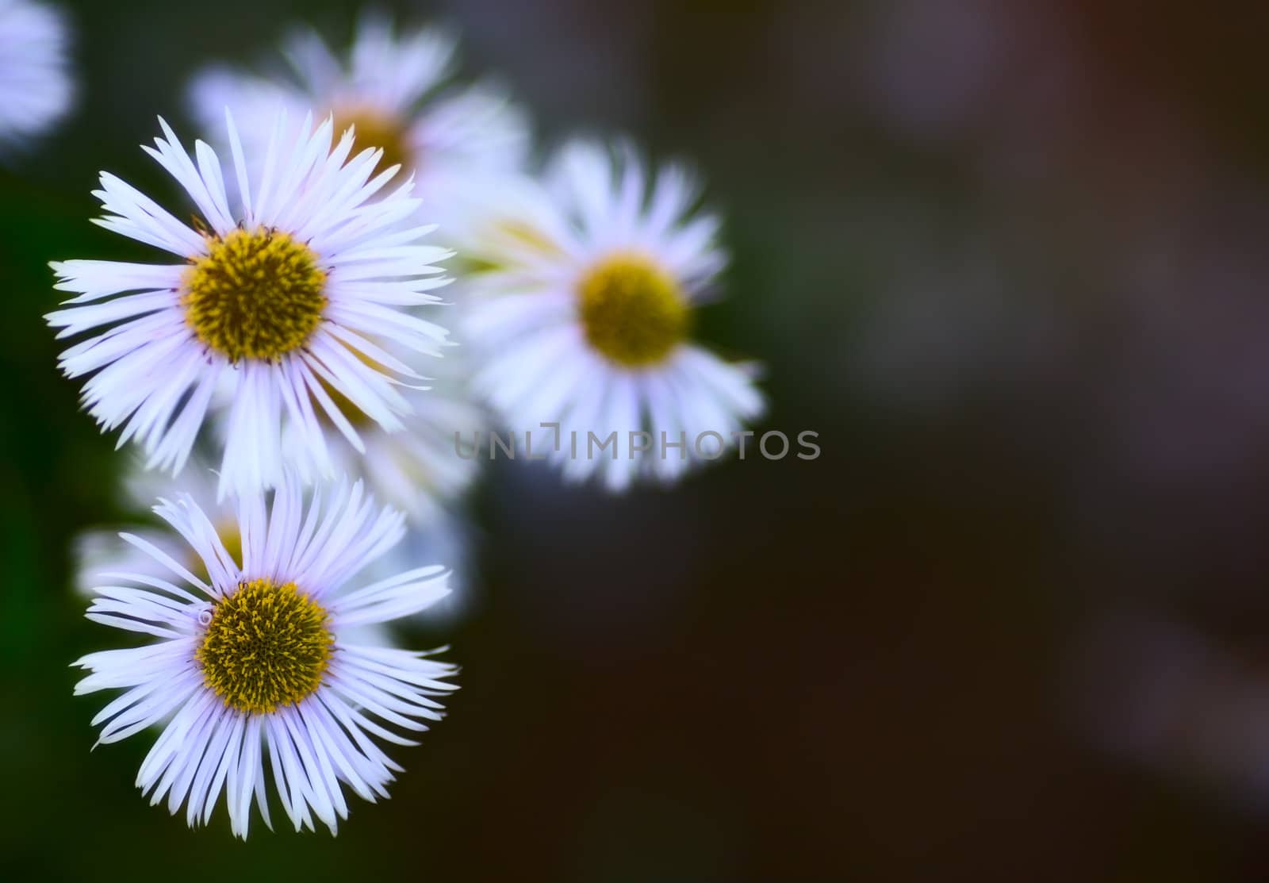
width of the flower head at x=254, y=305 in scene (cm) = 2.1
